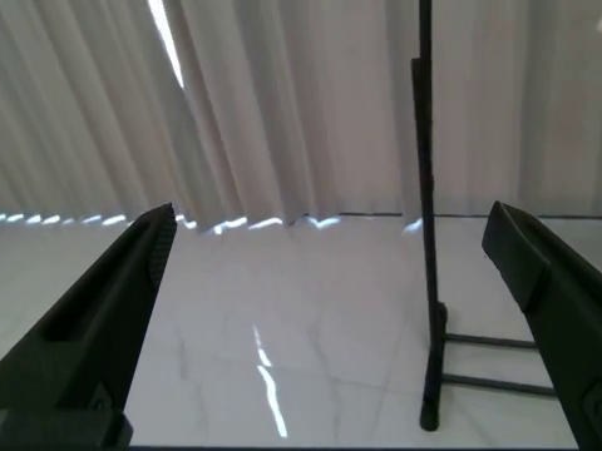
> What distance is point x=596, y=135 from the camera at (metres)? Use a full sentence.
In this image, the depth of point x=596, y=135 is roughly 1.366m.
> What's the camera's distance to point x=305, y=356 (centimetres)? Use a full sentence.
Measured from the camera, point x=305, y=356 is 114.3cm away.
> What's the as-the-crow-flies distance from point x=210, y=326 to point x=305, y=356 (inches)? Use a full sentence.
A straight line from point x=210, y=326 to point x=305, y=356 would be 14.4in long.
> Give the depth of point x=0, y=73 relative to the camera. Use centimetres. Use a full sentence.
The camera sees point x=0, y=73 at a depth of 205.9cm.
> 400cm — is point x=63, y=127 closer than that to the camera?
Yes
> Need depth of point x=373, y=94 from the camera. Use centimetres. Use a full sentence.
Point x=373, y=94 appears at a camera distance of 154.0cm.
